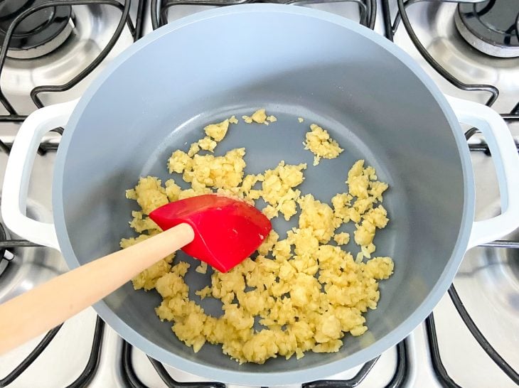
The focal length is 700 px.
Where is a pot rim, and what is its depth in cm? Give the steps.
Position in the image: (313, 370)
Endpoints: (57, 154), (461, 259)
Span in the image = √((461 - 57)² + (259 - 154)²) = 417 px
Physical span ≈ 22.3 cm
Depth = focal length × physical span / span in the image = 700 × 22.3 / 417 = 37.4 cm
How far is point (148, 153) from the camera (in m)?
0.494
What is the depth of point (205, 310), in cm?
44.8
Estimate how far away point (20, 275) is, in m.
0.428
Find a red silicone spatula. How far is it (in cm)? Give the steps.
Position in the image: (216, 228)
Endpoints: (151, 212), (263, 239)
Span in the image = √((263 - 151)² + (239 - 212)²) = 115 px
Physical span ≈ 7.1 cm
Depth = focal length × physical span / span in the image = 700 × 7.1 / 115 = 43.2 cm
